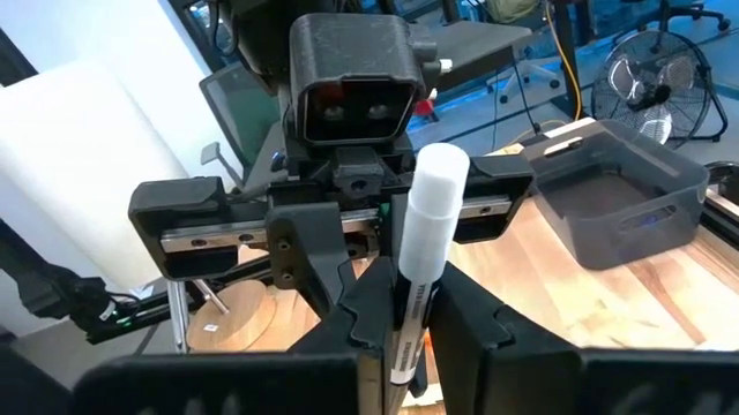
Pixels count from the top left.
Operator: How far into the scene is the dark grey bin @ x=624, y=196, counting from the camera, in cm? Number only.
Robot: 49.6
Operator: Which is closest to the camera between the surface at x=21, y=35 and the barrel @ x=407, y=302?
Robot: barrel @ x=407, y=302
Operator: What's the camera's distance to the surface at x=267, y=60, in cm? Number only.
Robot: 20.0
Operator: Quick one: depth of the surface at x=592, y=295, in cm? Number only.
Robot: 39.8
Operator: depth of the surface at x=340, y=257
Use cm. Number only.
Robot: 15.3
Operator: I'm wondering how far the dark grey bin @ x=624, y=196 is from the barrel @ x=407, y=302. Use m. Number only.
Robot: 0.521
